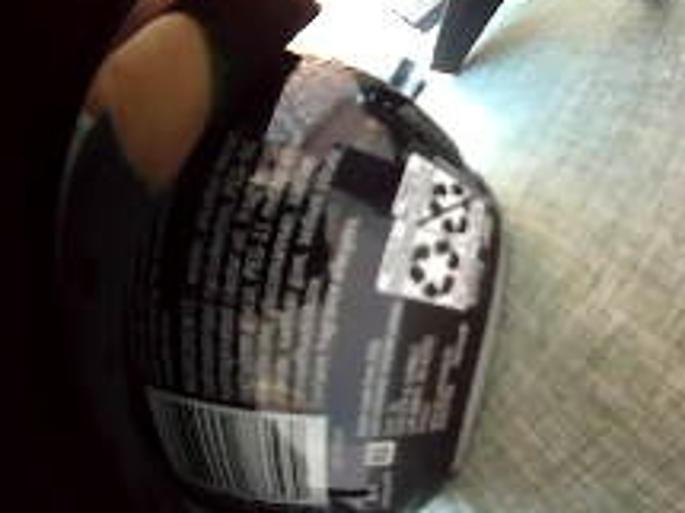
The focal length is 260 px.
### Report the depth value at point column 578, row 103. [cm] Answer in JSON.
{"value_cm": 4.2}

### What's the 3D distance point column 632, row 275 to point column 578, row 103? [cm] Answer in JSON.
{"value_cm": 5.3}

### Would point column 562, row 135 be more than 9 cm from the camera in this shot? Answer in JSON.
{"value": false}

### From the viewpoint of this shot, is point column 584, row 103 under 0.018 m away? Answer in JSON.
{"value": false}

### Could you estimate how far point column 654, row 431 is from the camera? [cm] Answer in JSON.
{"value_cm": 1.4}

